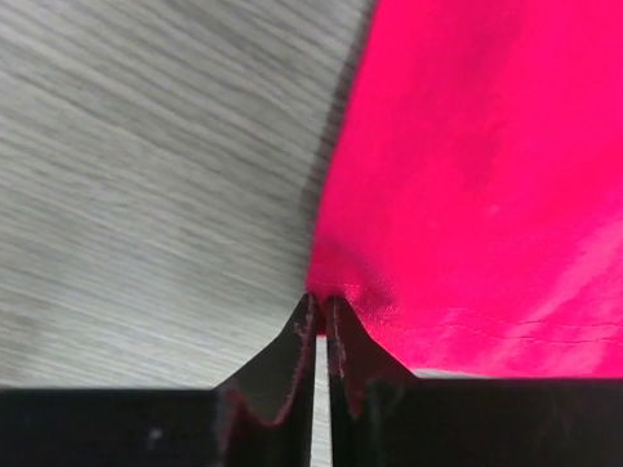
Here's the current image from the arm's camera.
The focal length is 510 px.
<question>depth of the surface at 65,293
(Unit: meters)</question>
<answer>0.141 m</answer>
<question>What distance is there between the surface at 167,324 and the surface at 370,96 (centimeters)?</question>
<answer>8.7 cm</answer>
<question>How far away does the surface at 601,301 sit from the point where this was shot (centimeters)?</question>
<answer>15.9 cm</answer>
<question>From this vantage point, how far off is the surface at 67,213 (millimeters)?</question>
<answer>129 mm</answer>
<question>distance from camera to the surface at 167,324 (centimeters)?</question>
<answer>15.0 cm</answer>
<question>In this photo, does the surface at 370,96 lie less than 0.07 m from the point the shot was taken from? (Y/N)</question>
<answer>N</answer>
